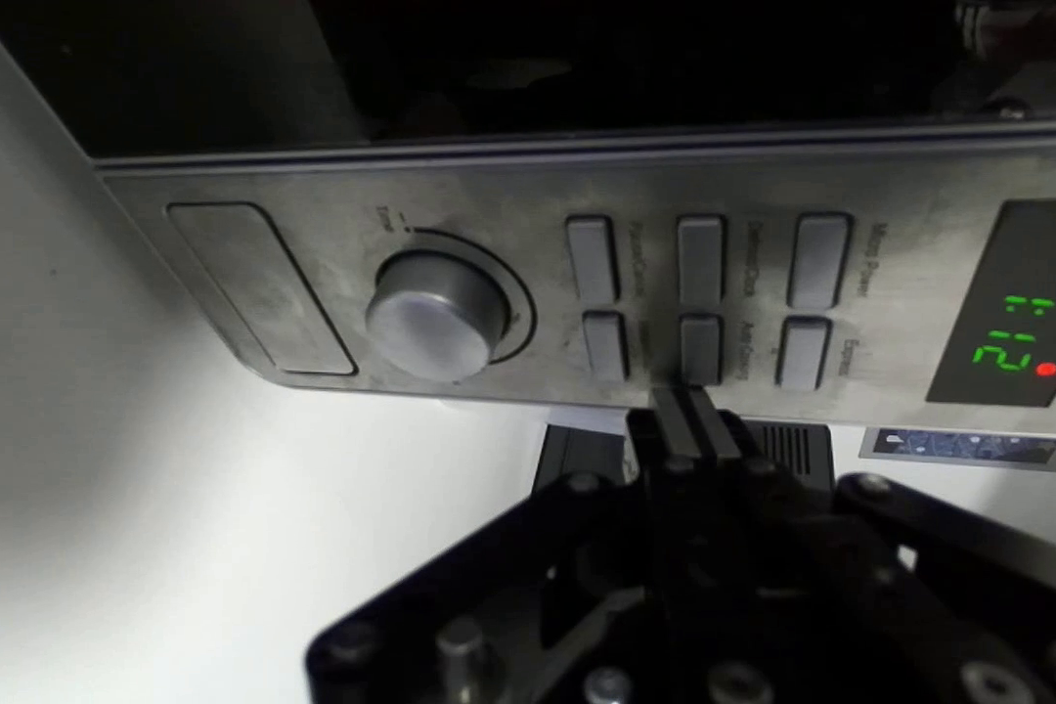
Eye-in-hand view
Suppose the long button @ <822, 231> gets flicked horizontally so it crosses the whole picture before leaving. Does it go left or right?
left

Suppose the picture is reflected across a vertical line. Would the long button @ <822, 231> then sit to the right or left of the round knob?
left

